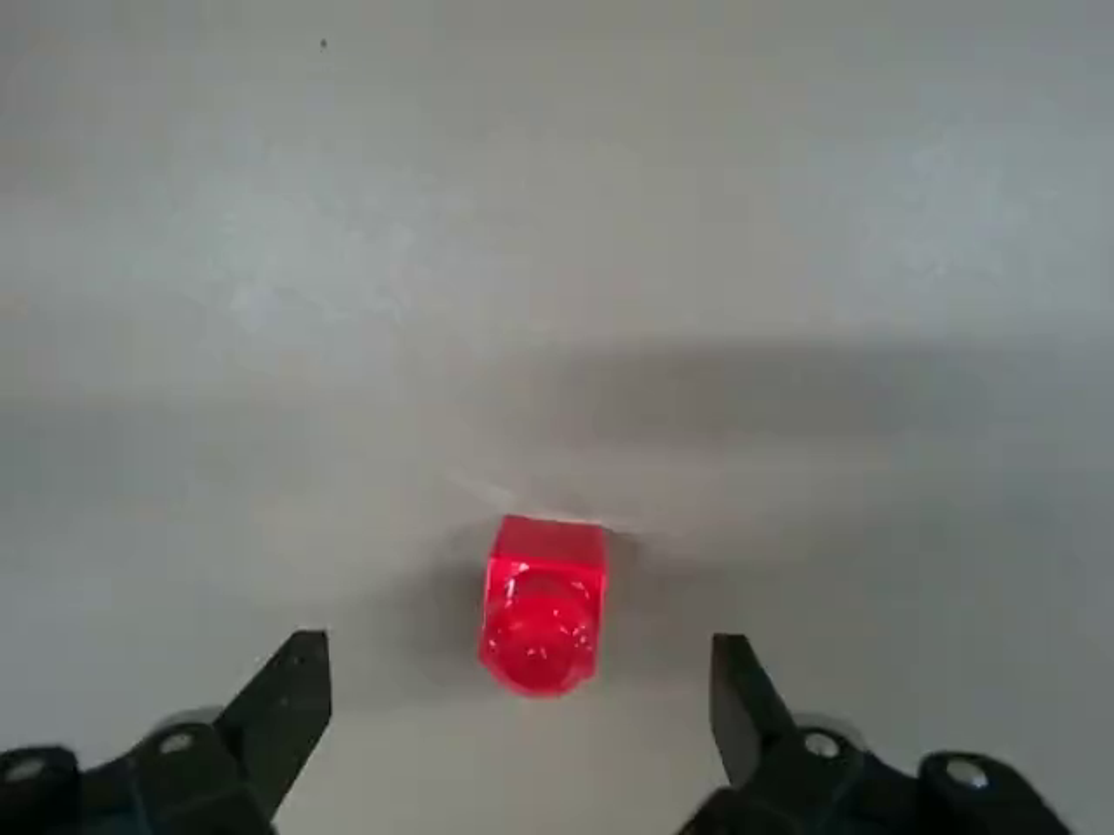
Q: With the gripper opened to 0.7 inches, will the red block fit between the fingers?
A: no
